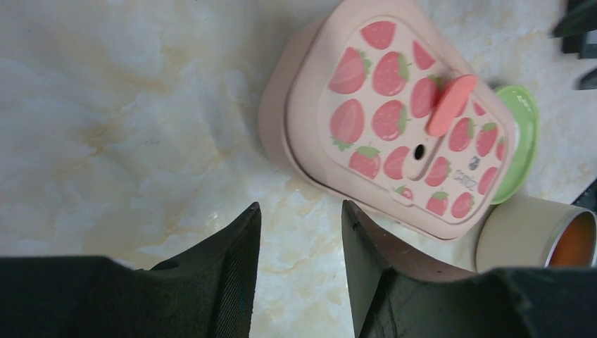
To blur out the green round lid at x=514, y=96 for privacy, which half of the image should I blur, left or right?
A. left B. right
B
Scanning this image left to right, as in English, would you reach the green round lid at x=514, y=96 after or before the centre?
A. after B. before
A
